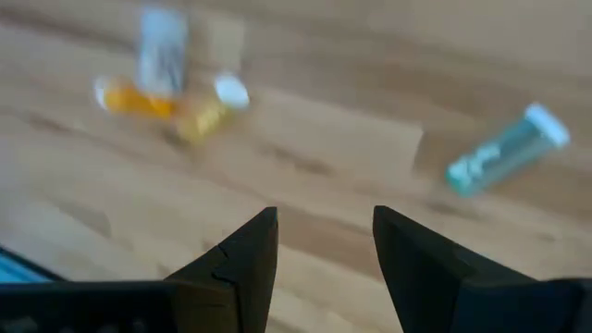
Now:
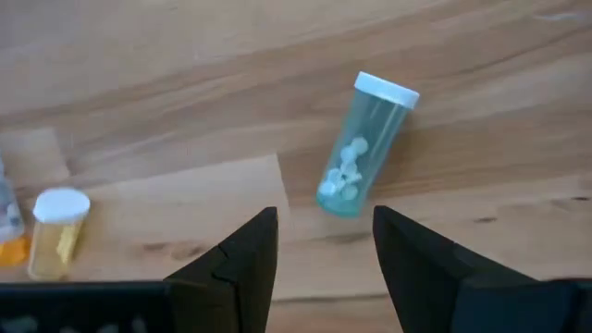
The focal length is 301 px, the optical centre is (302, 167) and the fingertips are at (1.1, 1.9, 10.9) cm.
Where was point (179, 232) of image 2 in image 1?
[310, 151]
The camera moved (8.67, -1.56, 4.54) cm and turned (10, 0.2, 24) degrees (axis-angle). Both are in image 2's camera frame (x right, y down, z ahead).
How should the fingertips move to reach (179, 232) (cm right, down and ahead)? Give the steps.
In image 1: (310, 151)
Lens distortion: small
With the camera's turn undone = (310, 151) rotated by (-10, -0.2, -24) degrees = (313, 201)
Disparity in x = 313 - 179 = 134 px
Pixels from centre = 313 - 302 = 11 px
Depth = (focal length · move right - pixels from centre · move ahead) / disparity = (301 · 8.67 - 11 · 4.54) / 134 = (2609.67 - 49.94) / 134 = 2559.73 / 134 = 19.1 cm
Right of the camera = (x - centre x) · depth / focal length = (179 - 302) · 19.1 / 301 = -7.8 cm
Down from the camera = (y - centre y) · depth / focal length = (232 - 167) · 19.1 / 301 = 4.1 cm
Offset = (right, down, depth) - fingertips = (-7.8, 4.1, 19.1) - (1.1, 1.9, 10.9) = (-8.9, 2.2, 8.2) cm
If I closed now, would that point be between the fingertips? no
